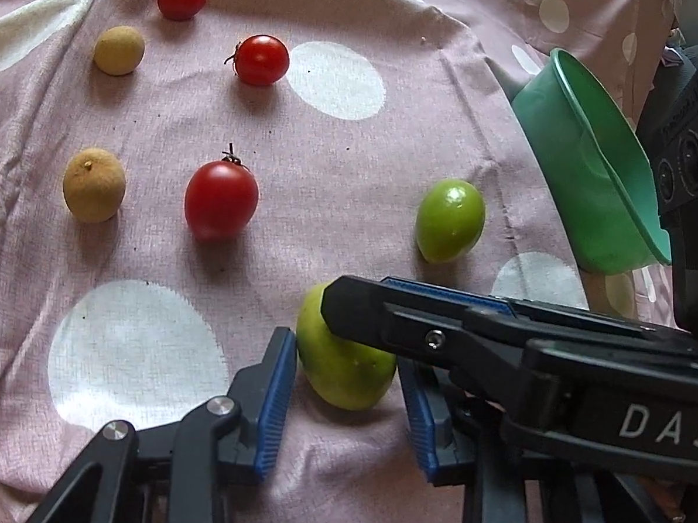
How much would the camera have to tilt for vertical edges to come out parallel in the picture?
58 deg
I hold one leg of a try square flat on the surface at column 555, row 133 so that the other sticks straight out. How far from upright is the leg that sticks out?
80 deg
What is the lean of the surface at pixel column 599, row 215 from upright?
11 deg
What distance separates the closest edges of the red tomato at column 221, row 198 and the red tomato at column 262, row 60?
0.063 m
